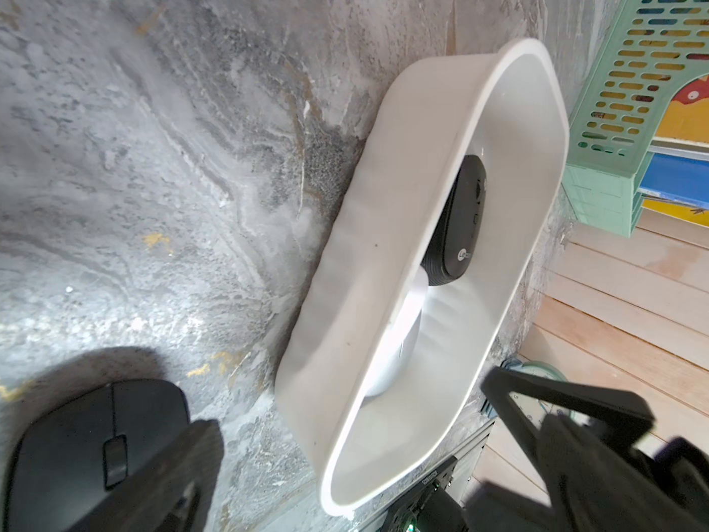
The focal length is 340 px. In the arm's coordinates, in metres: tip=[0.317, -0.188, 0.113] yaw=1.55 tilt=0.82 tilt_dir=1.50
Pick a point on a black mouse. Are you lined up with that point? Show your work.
Black mouse: pixel (88, 451)
Going straight down, the gripper lands at: (221, 281)
Error right in the picture ≈ -0.061 m
Error up in the picture ≈ -0.028 m
Picture right, in the arm's axes = (cos(yaw), sin(yaw)) = (cos(1.55), sin(1.55)) = (0.021, 1.000)
Picture up, in the arm's axes = (-sin(yaw), cos(yaw)) = (-1.000, 0.021)
Move = error right × picture right + error up × picture up = -0.061 × (0.021, 1.000) + (-0.028) × (-1.000, 0.021) = (0.027, -0.062) m
Target = tip + move = (0.317, -0.188) + (0.027, -0.062) = (0.344, -0.250) m
Distance to move = √(0.027² + (-0.062)²) = 0.068 m
Lined up (within 0.02 m)? 0.068 ≥ 0.02, so no
